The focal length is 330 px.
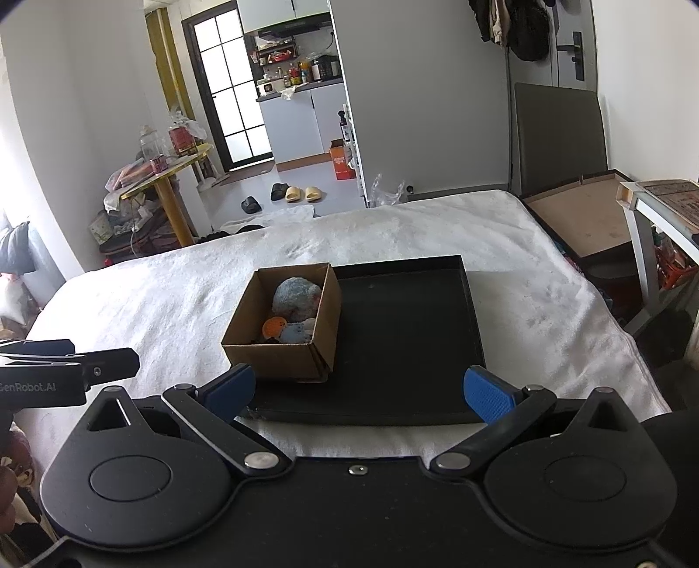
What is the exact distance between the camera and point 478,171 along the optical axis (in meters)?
1.662

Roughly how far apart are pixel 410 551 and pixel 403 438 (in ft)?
1.230

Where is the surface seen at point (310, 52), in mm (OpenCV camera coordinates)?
(-435, -2140, 2337)

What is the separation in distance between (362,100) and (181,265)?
1.156 meters

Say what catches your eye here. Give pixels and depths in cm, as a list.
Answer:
- small blue soft toy [293,334]: 47.9 cm
- small cardboard box [279,356]: 41.8 cm
- black tray [406,323]: 52.0 cm

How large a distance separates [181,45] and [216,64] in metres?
0.465

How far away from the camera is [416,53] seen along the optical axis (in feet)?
4.080

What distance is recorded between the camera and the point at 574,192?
730mm

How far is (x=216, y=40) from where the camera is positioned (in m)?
2.172

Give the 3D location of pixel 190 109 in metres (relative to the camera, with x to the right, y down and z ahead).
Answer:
(-1.660, -1.775, 2.523)

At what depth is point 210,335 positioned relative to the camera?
0.590 metres

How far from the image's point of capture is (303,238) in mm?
823

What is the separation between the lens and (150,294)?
0.756 m

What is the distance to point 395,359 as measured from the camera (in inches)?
18.39

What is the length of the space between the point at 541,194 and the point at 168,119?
6.124ft

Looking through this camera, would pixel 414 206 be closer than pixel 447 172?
Yes

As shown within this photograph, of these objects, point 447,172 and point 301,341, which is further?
point 447,172

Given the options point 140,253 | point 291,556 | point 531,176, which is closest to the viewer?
point 291,556
